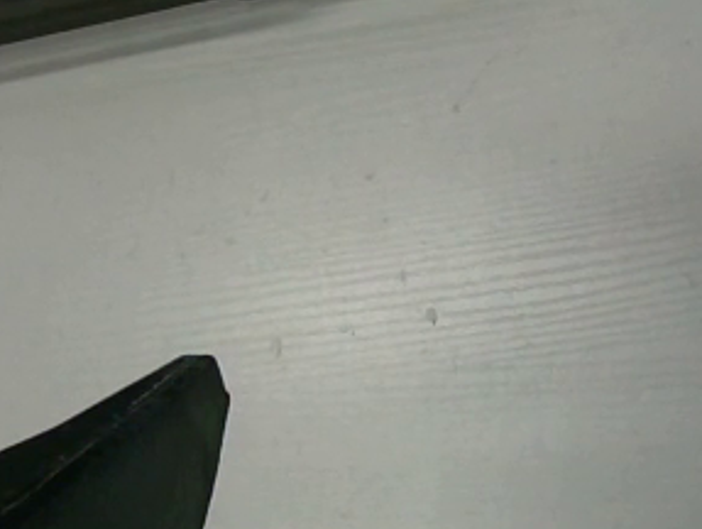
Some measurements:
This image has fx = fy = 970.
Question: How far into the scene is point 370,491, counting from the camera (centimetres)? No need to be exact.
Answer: It's about 30 centimetres away.

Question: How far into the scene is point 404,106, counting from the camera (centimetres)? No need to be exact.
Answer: It's about 32 centimetres away.

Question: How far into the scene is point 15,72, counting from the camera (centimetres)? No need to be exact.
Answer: It's about 37 centimetres away.

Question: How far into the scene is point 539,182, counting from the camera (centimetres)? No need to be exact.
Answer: It's about 30 centimetres away.

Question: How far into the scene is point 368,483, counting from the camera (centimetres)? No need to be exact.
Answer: It's about 30 centimetres away.

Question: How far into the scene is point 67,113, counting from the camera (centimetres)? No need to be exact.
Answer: It's about 36 centimetres away.

